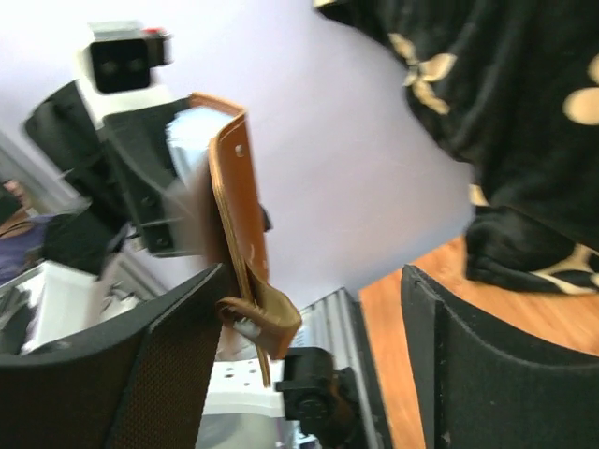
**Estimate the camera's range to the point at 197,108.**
about 9.9 in

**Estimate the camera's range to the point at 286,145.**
about 27.4 in

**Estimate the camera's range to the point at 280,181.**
about 28.6 in

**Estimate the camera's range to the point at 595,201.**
about 17.6 in

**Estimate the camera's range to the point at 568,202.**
about 18.2 in

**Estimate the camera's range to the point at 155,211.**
about 10.6 in

